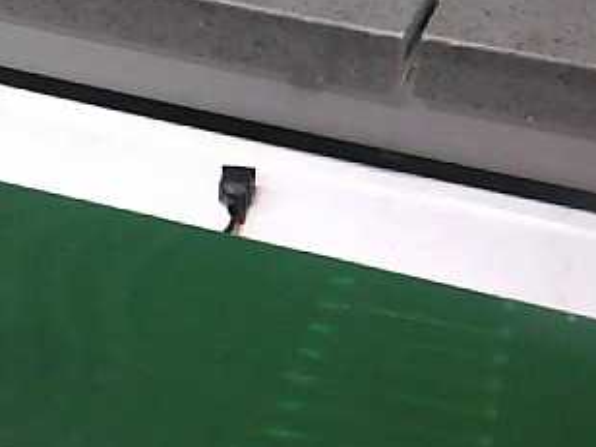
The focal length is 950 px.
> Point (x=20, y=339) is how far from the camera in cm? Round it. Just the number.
38
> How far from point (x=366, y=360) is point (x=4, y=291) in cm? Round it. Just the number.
16
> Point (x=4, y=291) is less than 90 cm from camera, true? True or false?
true
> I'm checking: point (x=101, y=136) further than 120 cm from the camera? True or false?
false
